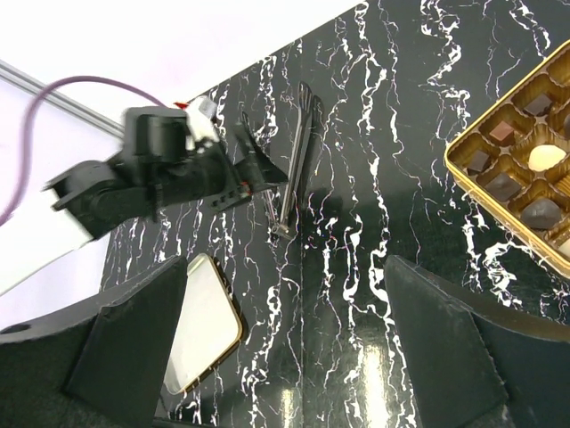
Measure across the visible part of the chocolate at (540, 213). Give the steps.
Actual size: about 2.8 cm
Opposite edges: (531, 204), (552, 225)
Size in the image = sqrt((552 - 531)^2 + (225 - 204)^2) = 30 px
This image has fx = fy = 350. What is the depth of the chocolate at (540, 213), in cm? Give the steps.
Distance from the camera = focal length * actual size / size in the image = 350 * 2.8 / 30 = 32.7 cm
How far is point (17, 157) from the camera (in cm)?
81.3
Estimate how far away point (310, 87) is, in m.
0.642
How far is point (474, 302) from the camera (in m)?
0.090
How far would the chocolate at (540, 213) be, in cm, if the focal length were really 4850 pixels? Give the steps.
Distance from the camera = focal length * actual size / size in the image = 4850 * 2.8 / 30 = 452.7 cm
